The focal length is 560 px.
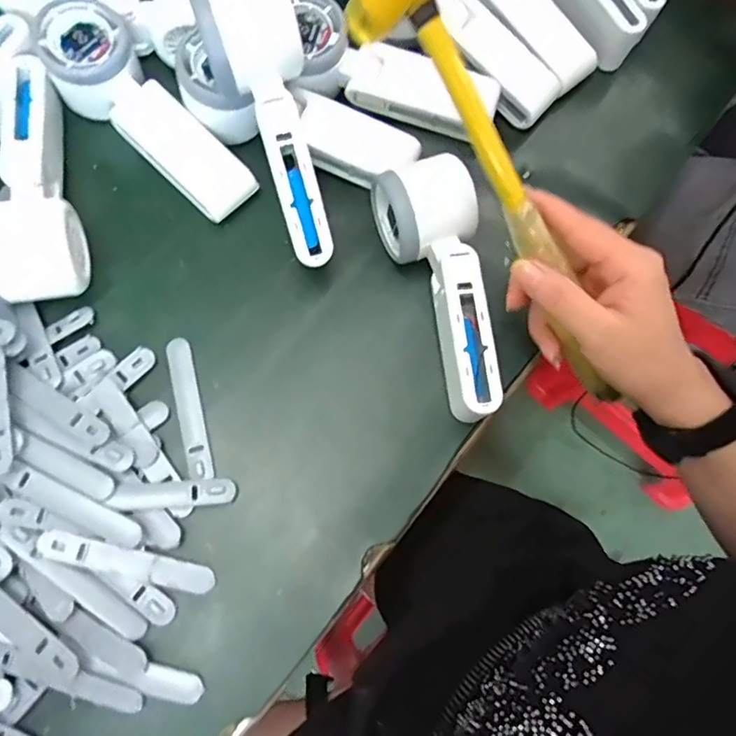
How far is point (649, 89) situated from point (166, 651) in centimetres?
51.2

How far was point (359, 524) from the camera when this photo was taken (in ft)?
1.10

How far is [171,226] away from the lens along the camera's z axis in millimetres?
390

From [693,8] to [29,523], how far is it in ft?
2.00

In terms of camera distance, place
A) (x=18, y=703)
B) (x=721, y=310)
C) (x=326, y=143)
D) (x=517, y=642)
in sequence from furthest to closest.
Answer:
(x=721, y=310) → (x=326, y=143) → (x=517, y=642) → (x=18, y=703)

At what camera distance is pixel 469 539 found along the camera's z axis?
472 mm

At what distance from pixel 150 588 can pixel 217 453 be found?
0.269 feet

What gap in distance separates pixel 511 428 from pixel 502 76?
765mm

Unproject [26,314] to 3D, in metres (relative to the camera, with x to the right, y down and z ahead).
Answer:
(-0.217, -0.034, 0.357)

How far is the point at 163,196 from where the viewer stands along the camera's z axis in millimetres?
397

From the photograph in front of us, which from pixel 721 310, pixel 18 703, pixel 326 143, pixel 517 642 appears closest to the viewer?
pixel 18 703

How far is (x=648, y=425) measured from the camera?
0.33 meters

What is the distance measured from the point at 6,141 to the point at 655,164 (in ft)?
1.57

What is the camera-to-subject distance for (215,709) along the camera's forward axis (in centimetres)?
30.2

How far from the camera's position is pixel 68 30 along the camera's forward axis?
365 mm

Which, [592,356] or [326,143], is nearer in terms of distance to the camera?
[592,356]

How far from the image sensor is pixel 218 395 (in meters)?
0.35

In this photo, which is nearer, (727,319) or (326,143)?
(326,143)

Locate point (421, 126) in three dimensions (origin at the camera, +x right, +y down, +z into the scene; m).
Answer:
(0.038, -0.173, 0.402)

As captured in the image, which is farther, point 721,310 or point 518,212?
point 721,310

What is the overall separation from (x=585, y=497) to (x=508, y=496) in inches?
23.82

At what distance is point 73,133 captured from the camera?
0.40 m

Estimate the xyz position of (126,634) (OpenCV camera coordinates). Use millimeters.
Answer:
(-131, 145, 305)
